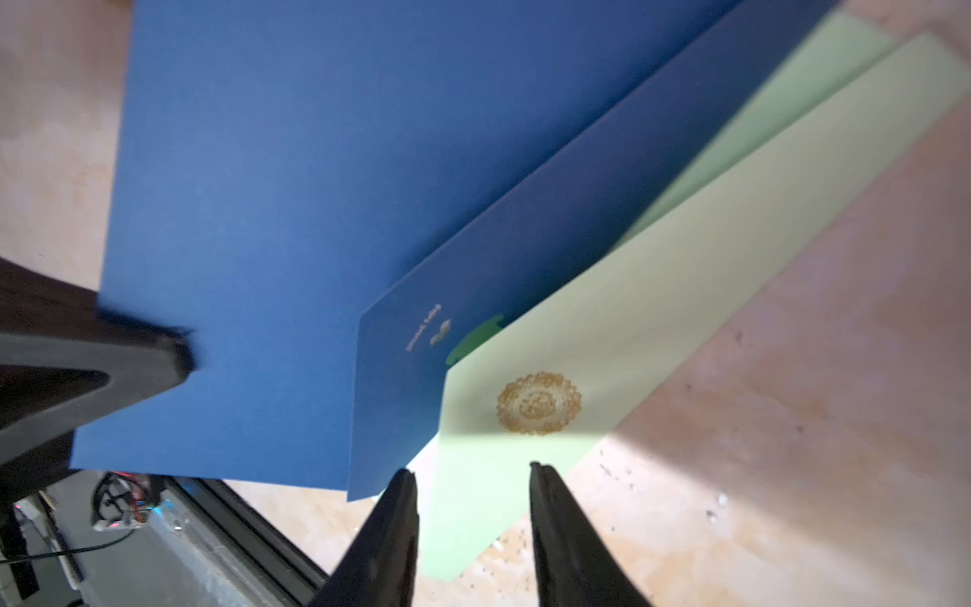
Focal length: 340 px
Is the pointing axis of your fingers within 0.04 m of the navy envelope at (x=328, y=131)?
=> nope
how much further does the gripper need to advance to be level with the gold emblem at (x=537, y=407)
(Unit: m)
=> 0.024 m
For the fingers to point straight at the gold emblem at (x=537, y=407), how much horizontal and vertical travel is needed (m)?
=> right: 0.021 m, up: 0.004 m
What is the depth gap between the gripper fingertips and the navy envelope at (x=328, y=131), along the approach direction only (m)?
=> 0.020 m
